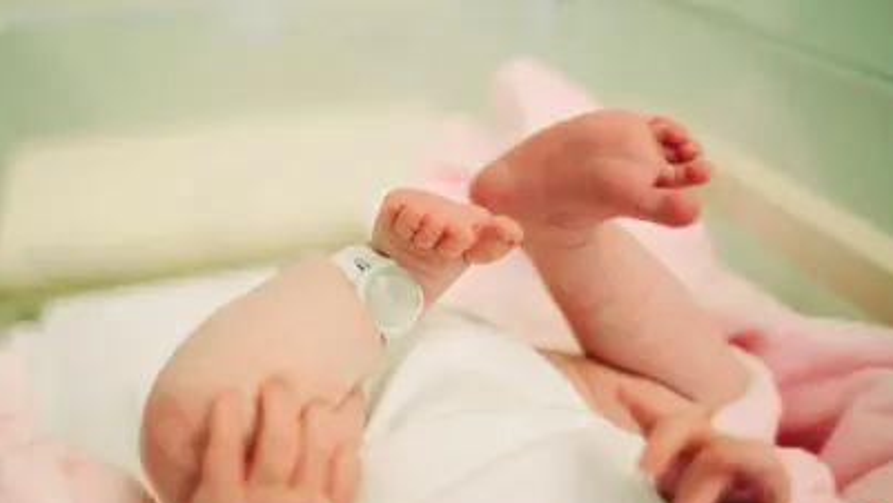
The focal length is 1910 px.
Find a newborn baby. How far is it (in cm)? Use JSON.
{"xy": [497, 406], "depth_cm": 62.4}
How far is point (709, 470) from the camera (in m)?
0.540
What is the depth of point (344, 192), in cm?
84.0
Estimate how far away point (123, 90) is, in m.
0.876
